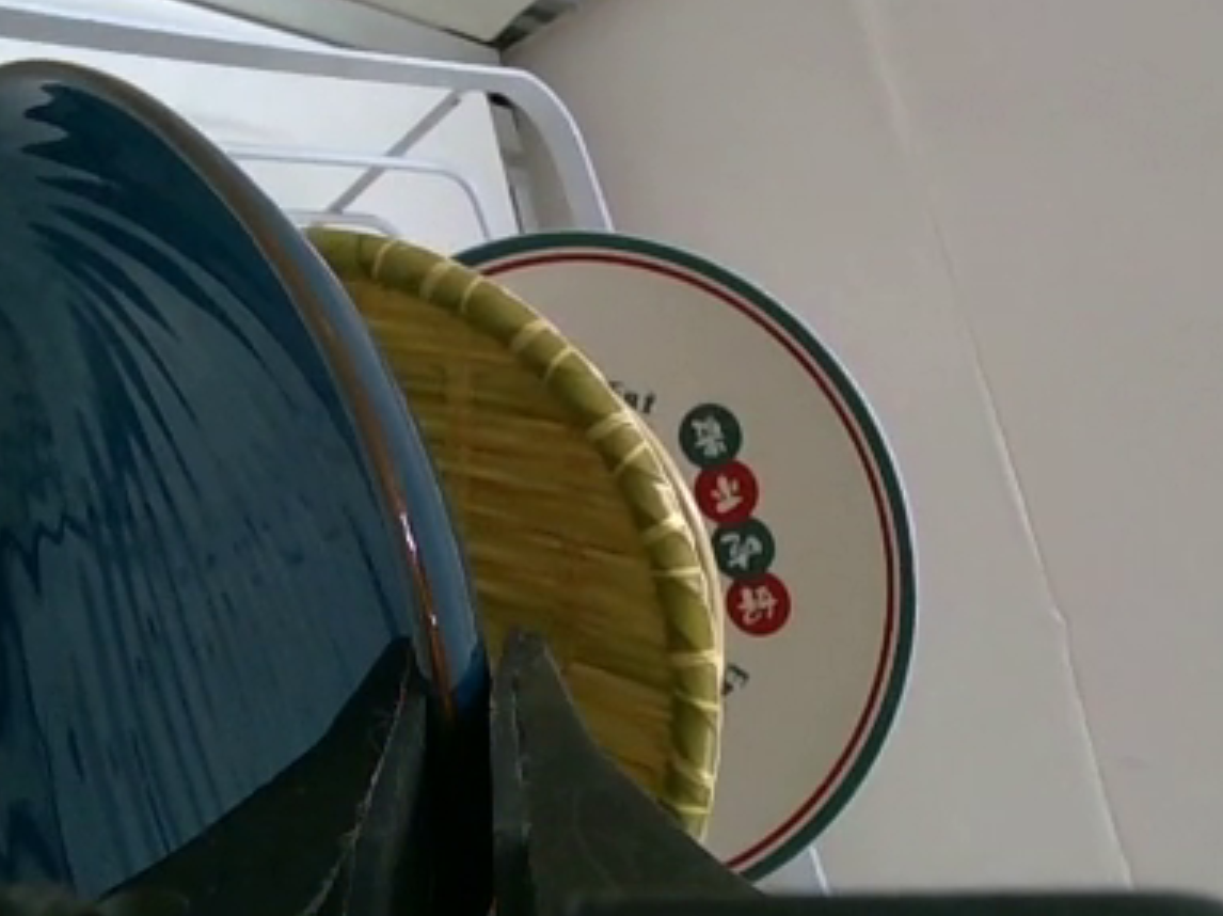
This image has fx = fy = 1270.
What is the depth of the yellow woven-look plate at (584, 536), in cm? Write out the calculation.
Real size: about 11.3 cm
Edge pixels: (455, 265), (702, 828)
Size in pixels = sqrt((702 - 455)^2 + (828 - 265)^2) = 615 px
Distance from the camera = focal length * real size / size in pixels = 1270 * 11.3 / 615 = 23.3 cm
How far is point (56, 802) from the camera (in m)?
0.191
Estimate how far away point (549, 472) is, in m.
0.237
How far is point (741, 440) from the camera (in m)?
0.323
